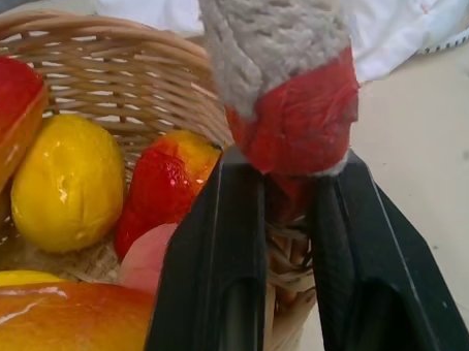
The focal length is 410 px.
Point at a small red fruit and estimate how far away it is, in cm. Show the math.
Position in the image: (160, 184)
Opposite edges: (122, 257), (193, 133)
Size in the image = sqrt((193 - 122)^2 + (257 - 133)^2) = 143 px
True size ≈ 7.4 cm
Distance = focal length * true size / size in the image = 410 * 7.4 / 143 = 21.2 cm
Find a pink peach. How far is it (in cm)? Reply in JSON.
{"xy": [147, 260], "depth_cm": 15.1}
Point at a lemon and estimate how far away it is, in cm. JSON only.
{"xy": [68, 181], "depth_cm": 19.4}
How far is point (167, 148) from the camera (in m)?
0.20
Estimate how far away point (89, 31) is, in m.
0.19
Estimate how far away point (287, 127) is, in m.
0.06
